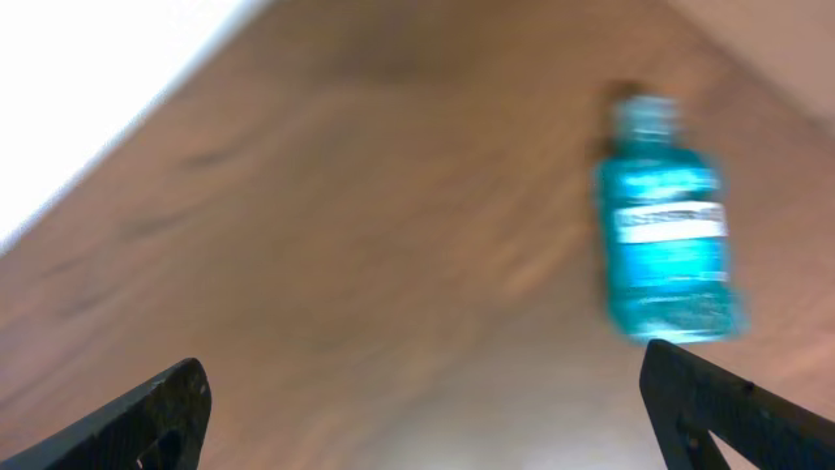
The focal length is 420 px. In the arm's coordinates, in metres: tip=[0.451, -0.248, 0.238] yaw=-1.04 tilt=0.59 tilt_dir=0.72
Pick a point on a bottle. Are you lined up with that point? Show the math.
Bottle: pixel (673, 299)
Where the gripper would land: (453, 321)
Error right in the image: about 0.155 m
Error up in the image: about 0.018 m
Image right, in the arm's axes = (cos(yaw), sin(yaw)) = (cos(-1.04), sin(-1.04)) = (0.506, -0.862)
Image up, in the arm's axes = (-sin(yaw), cos(yaw)) = (0.862, 0.506)
Move = error right * image right + error up * image up = 0.155 * (0.506, -0.862) + 0.018 * (0.862, 0.506) = (0.094, -0.125) m
Target = tip + move = (0.451, -0.248) + (0.094, -0.125) = (0.545, -0.373) m
Distance to move = sqrt(0.094^2 + (-0.125)^2) = 0.156 m
Lined up (within 0.02 m)? 0.156 >= 0.02, so no
